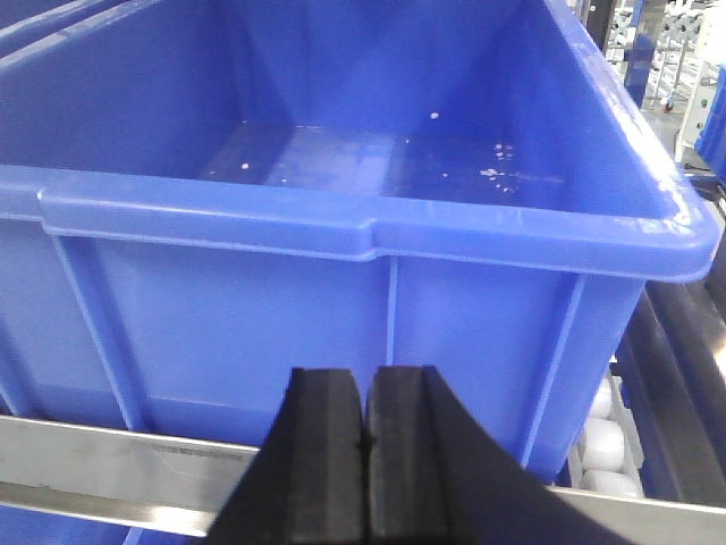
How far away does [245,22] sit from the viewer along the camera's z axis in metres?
0.63

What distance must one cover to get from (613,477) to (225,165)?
44.5 cm

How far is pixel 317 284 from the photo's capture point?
0.23m

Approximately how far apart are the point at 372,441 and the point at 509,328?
0.15 meters

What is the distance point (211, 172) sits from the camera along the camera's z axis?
57.5 cm

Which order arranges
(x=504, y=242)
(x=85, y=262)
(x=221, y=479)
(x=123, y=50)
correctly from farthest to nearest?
1. (x=123, y=50)
2. (x=221, y=479)
3. (x=85, y=262)
4. (x=504, y=242)

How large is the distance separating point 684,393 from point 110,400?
348 mm

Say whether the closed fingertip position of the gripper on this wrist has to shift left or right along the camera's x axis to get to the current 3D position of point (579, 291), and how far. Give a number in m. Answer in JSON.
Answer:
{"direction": "right", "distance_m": 0.079}

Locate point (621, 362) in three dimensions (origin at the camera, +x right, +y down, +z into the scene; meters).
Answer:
(0.209, 0.089, 0.465)

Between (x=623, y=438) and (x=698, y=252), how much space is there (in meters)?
0.25

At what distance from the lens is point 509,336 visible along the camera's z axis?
0.24 metres

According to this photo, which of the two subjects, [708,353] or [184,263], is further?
[708,353]

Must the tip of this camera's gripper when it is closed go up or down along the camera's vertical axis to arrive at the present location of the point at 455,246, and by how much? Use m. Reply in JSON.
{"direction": "up", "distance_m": 0.032}

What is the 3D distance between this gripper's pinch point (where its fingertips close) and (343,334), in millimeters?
125

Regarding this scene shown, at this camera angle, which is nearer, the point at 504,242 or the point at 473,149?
the point at 504,242

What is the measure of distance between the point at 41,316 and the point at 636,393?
1.288ft

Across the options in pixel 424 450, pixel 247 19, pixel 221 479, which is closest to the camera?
pixel 424 450

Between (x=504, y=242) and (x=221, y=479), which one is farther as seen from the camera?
(x=221, y=479)

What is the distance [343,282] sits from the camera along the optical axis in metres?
0.23

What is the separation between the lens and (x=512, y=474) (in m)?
0.08

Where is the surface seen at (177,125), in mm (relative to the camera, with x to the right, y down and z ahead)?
(-172, -118, 519)

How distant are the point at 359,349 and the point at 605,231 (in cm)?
11.3

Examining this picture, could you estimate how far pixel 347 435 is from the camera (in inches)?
3.61

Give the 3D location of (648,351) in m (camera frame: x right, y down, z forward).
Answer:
(0.207, 0.072, 0.416)

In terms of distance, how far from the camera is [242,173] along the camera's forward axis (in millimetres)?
575

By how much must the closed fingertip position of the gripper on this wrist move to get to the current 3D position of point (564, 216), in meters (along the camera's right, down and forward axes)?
(0.070, -0.043, 0.078)

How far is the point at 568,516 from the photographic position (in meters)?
0.07
